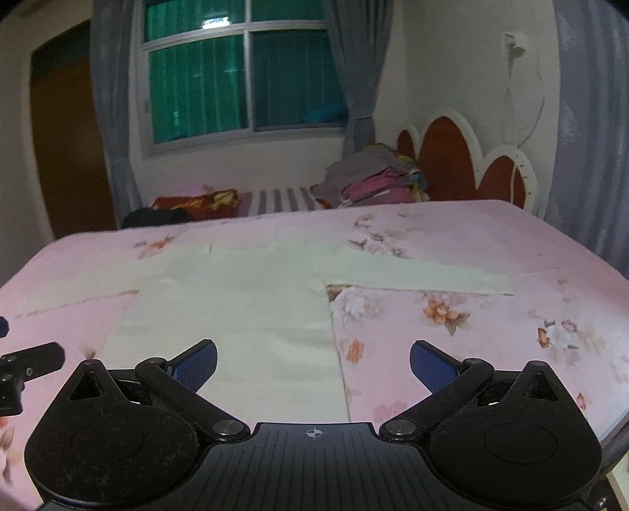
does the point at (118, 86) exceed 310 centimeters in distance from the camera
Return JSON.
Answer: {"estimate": false}
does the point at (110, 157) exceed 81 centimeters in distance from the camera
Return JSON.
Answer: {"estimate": true}
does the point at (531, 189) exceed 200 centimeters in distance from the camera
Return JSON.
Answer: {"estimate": false}
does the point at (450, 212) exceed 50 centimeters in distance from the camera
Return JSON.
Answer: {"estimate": true}
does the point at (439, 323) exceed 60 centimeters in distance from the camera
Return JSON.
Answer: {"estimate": false}
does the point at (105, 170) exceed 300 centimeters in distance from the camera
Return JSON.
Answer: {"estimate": false}
